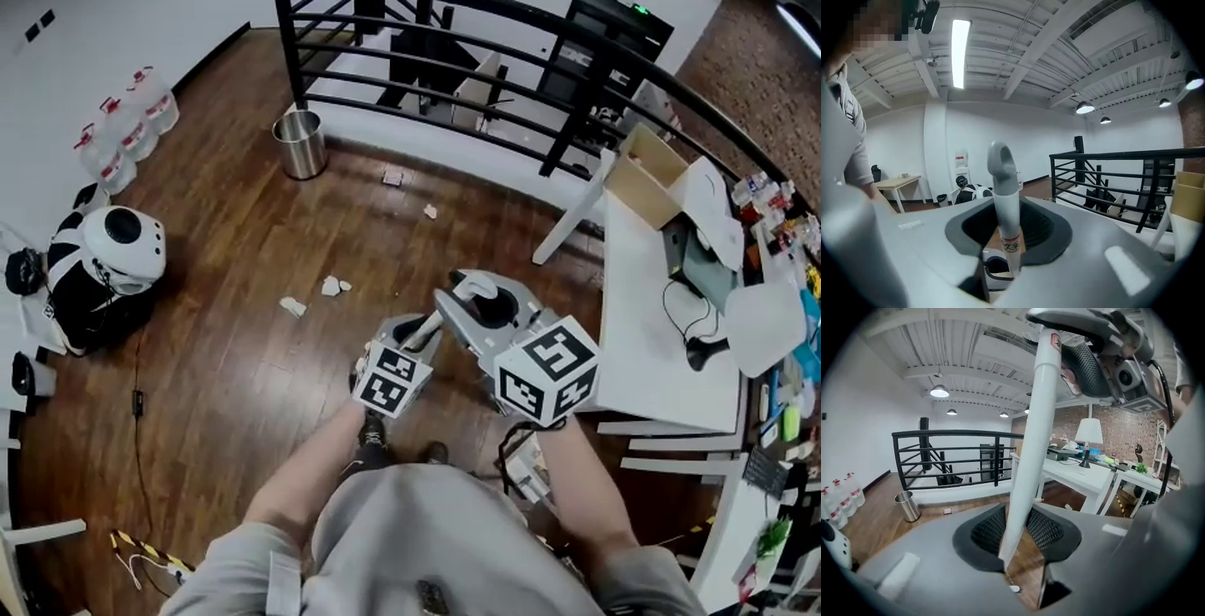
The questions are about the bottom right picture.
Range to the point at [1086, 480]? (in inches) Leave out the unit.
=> 14.7
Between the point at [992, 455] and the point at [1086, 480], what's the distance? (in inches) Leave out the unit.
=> 266.3
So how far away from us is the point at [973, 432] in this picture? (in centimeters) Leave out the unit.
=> 108.3
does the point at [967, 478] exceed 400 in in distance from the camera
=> nope
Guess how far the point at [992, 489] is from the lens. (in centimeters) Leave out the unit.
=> 139.9
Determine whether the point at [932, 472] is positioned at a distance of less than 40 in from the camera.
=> nope
